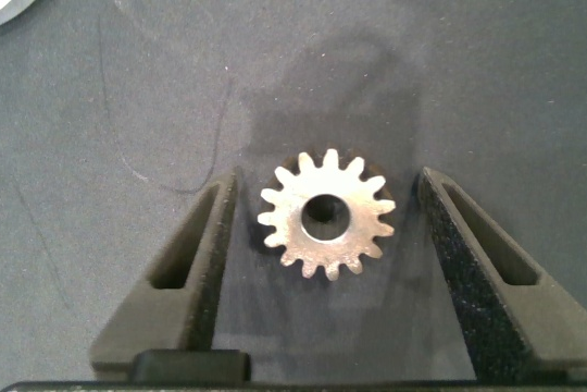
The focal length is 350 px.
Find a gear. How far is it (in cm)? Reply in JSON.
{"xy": [325, 216], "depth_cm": 12.3}
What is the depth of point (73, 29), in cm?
12.5
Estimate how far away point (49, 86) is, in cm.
13.1
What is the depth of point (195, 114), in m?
0.13
